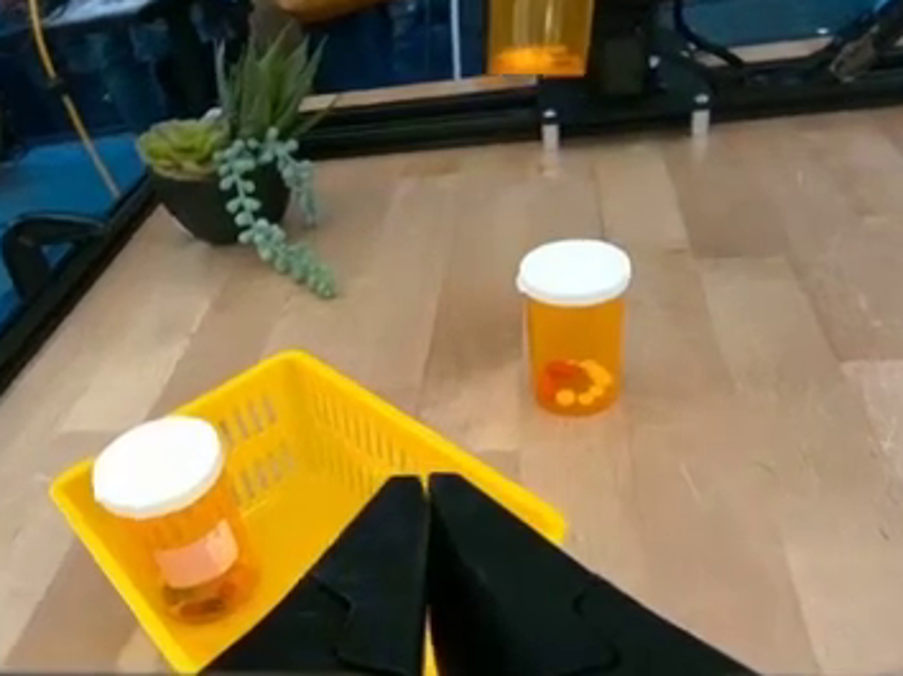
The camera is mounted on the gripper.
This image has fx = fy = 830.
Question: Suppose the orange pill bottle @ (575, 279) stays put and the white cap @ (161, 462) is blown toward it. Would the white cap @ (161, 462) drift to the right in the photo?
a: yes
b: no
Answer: a

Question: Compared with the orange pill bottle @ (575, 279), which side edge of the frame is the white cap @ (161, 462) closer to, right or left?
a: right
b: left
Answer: b

